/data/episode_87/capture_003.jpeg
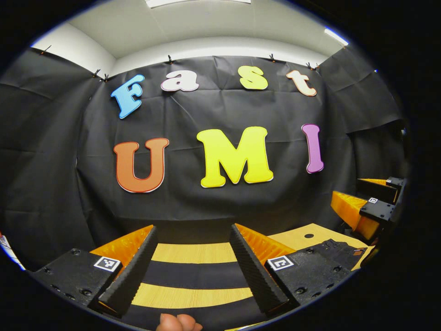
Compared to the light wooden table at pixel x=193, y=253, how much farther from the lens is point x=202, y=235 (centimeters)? 11.0 cm.
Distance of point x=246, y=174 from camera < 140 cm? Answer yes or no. Yes.
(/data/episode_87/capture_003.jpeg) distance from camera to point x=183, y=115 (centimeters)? 61.8 cm.
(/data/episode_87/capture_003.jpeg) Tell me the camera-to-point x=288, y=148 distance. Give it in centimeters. 66.0 cm.
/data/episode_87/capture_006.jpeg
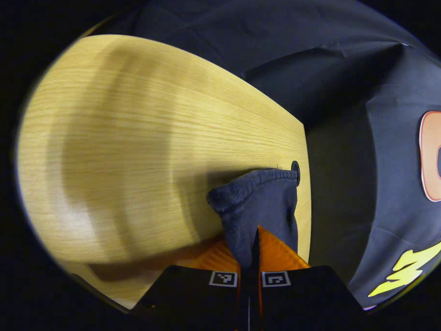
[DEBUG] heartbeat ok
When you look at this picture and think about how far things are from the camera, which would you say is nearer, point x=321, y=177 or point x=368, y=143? Point x=368, y=143.
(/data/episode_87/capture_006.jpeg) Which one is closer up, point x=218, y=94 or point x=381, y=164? Point x=218, y=94.
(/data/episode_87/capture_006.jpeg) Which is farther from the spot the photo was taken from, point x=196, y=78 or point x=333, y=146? Point x=333, y=146.
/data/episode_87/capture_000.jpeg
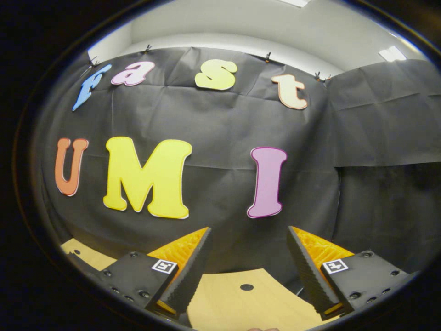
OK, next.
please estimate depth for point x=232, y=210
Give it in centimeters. 63.3 cm.
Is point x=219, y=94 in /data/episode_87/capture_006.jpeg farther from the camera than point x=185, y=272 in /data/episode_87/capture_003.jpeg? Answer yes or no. No.
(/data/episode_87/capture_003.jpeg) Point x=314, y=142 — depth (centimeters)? 66.5 cm.
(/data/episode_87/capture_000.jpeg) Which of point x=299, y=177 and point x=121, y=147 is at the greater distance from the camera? Point x=299, y=177.
